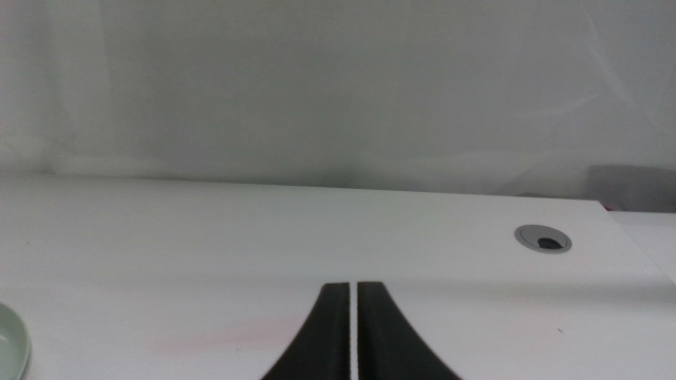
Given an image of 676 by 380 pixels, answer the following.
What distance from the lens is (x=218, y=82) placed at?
0.554m

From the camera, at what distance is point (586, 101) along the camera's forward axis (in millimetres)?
583

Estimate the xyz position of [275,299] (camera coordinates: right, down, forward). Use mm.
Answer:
(-53, 93, 401)

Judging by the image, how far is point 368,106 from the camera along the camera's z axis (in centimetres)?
57.2

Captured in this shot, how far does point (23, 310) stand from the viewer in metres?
0.376

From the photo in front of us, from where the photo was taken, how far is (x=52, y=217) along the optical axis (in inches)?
19.92

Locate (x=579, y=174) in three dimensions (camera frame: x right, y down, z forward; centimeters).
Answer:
(31.5, -1.8, 62.7)

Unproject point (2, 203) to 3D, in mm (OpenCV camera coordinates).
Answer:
(-369, 16, 526)

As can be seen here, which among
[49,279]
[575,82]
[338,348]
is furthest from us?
[575,82]

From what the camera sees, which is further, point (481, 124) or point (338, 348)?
point (481, 124)

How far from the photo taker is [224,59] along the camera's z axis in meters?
0.541

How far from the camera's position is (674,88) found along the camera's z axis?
580mm

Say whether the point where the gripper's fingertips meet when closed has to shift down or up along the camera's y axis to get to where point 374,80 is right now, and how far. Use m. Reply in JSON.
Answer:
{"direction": "up", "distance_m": 0.158}

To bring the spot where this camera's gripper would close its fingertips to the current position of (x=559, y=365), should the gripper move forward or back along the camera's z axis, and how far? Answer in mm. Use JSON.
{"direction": "forward", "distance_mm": 234}

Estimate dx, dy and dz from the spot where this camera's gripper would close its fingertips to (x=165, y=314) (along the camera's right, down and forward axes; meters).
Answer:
(-0.144, 0.068, 0.262)

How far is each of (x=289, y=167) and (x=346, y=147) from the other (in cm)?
7.7

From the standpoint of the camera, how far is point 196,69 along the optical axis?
546 mm

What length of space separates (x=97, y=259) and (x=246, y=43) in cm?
27.2

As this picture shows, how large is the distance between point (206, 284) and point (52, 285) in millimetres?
128

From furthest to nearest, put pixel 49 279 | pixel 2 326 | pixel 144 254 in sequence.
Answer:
pixel 144 254, pixel 49 279, pixel 2 326

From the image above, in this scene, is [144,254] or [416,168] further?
[416,168]

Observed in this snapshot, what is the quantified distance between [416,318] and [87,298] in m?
0.269

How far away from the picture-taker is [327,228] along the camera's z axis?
0.509 m

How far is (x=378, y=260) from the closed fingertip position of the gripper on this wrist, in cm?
34.4

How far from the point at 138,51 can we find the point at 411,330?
0.536 metres

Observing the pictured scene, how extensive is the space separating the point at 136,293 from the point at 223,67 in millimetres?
271
